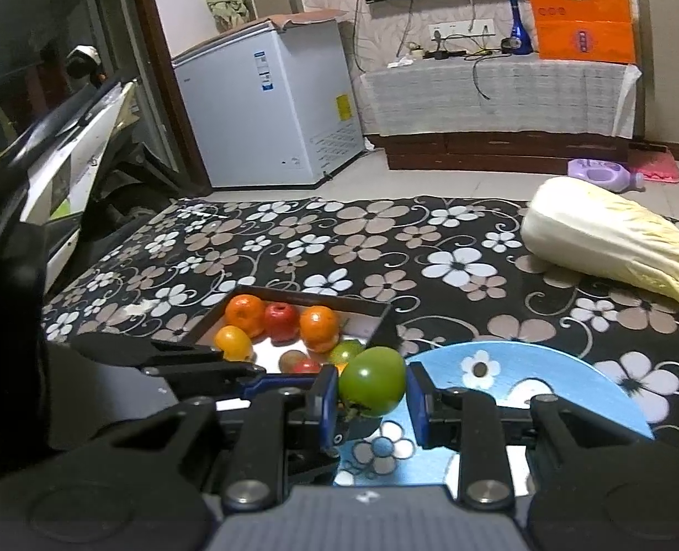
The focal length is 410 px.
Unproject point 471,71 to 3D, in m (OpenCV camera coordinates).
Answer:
(0.536, -0.850, 1.488)

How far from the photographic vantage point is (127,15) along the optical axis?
1864 millimetres

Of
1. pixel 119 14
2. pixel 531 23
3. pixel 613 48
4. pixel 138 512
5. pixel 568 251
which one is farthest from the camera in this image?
pixel 119 14

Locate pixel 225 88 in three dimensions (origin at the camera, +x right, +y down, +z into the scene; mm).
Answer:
(-610, -973, 1936)

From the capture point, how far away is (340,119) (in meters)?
2.126

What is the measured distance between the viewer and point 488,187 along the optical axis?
1608mm

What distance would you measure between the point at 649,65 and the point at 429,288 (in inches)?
74.55

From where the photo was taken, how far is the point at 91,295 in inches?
23.38

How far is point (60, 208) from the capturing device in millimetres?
1033

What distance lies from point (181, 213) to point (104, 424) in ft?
2.449

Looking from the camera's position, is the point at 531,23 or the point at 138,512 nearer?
the point at 138,512

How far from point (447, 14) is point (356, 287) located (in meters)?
1.942

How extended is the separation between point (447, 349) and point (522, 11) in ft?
6.241

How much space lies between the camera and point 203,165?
2.367m

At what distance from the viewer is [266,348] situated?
1.242ft

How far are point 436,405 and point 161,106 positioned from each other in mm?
2606

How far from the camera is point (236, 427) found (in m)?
0.086

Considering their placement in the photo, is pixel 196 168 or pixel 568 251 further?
pixel 196 168

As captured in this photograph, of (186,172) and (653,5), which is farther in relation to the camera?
(186,172)

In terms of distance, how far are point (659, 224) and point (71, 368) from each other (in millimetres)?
426

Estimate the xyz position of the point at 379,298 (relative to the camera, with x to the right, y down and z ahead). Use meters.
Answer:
(0.040, 0.023, 0.407)

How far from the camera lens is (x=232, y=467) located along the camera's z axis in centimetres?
6.3

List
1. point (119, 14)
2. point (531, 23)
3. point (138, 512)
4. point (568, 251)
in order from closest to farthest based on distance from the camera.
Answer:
1. point (138, 512)
2. point (568, 251)
3. point (531, 23)
4. point (119, 14)
